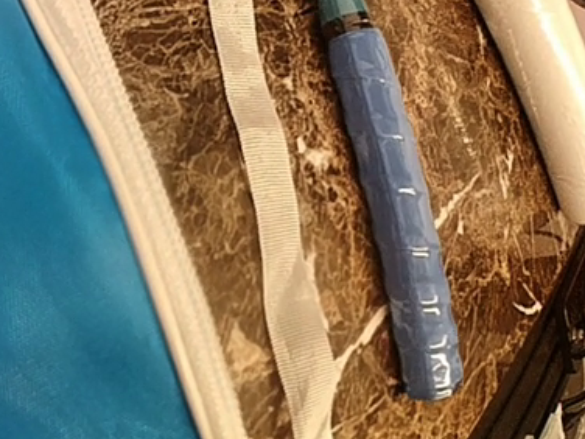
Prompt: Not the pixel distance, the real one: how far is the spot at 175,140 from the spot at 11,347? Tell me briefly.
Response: The distance is about 8 cm.

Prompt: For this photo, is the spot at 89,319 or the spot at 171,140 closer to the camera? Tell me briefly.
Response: Going with the spot at 89,319.

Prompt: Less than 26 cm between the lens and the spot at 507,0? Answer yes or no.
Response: no

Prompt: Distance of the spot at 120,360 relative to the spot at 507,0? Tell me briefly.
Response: About 34 cm apart.

